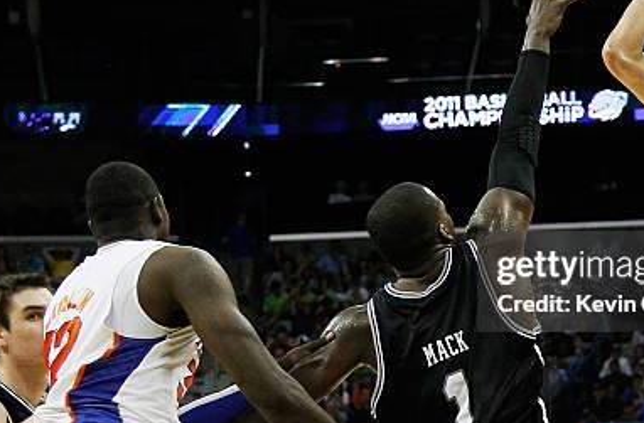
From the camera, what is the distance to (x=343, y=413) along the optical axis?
16.7m

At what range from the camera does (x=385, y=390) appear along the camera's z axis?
4.58 metres

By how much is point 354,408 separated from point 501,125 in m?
11.6

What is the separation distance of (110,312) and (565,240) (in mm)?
17177

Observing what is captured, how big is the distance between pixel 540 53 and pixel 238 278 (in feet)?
56.0

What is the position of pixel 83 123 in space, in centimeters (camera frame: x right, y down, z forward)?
(-358, -132, 2205)

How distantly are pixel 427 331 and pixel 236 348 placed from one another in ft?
2.32

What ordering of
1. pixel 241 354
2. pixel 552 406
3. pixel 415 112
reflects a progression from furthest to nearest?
1. pixel 415 112
2. pixel 552 406
3. pixel 241 354

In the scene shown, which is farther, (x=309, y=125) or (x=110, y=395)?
(x=309, y=125)

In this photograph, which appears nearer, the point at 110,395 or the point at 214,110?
the point at 110,395

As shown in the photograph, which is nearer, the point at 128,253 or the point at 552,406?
the point at 128,253

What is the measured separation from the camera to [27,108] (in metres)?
22.0

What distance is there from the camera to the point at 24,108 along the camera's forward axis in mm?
21987

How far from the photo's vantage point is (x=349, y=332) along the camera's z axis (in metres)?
4.64

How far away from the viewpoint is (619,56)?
5.19m

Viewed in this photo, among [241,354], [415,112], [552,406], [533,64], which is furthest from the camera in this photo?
[415,112]

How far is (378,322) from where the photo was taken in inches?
181

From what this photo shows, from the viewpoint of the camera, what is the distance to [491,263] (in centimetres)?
466

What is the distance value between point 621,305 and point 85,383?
47.1 ft

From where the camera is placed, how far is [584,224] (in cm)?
2166

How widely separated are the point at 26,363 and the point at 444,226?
214cm

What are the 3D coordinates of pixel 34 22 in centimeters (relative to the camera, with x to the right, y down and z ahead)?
(-448, -295, 2287)

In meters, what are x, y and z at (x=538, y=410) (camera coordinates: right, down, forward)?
(0.69, 0.63, 4.61)
